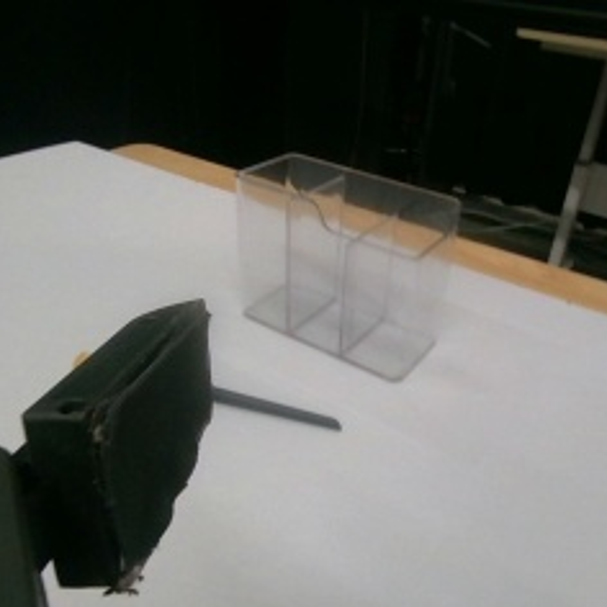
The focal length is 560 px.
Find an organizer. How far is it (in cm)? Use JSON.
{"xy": [348, 266], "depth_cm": 31.6}
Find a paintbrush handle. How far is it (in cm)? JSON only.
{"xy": [281, 410], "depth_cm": 31.0}
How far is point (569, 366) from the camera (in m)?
0.369
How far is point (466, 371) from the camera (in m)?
0.357
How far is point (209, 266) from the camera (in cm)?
44.6
